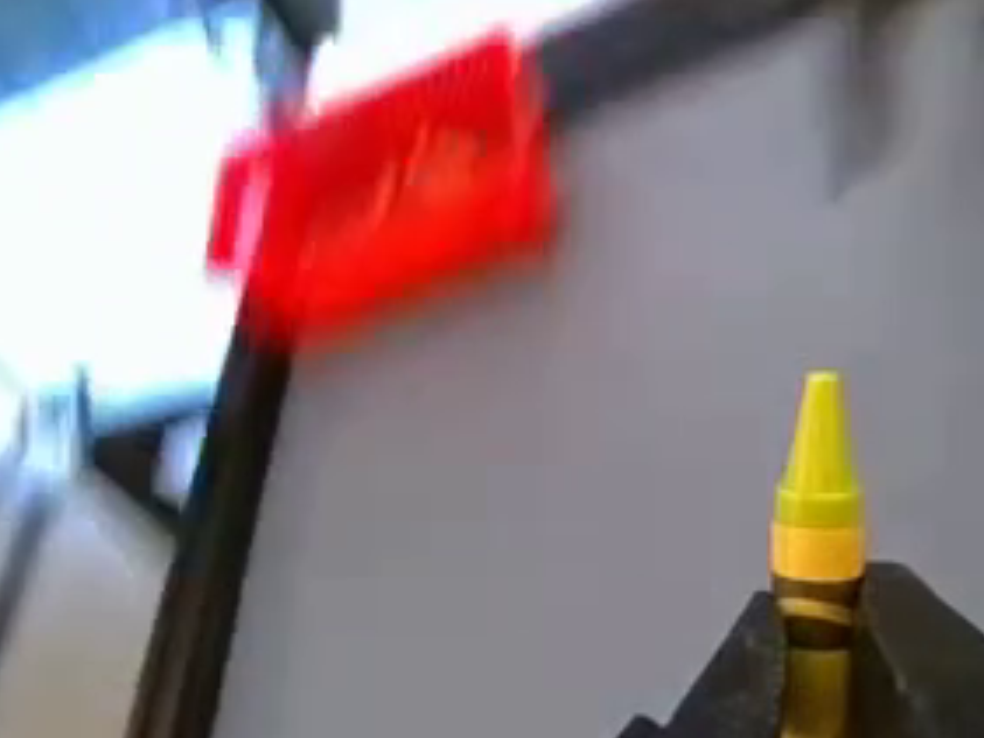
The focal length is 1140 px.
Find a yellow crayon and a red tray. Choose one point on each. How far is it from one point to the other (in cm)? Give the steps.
Yellow crayon: at (821, 505), depth ~ 9.8 cm
Red tray: at (330, 190), depth ~ 54.7 cm
Offset in the image plane ~ 21.4 cm
Depth offset = 54.7 - 9.8 = 44.9 cm
Straight-line distance = sqrt(offset in the image plane**2 + depth offset**2) = sqrt(21.4**2 + 44.9**2) = 49.7 cm
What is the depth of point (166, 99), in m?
2.788
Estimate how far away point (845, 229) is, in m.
0.415
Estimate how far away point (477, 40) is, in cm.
50.5
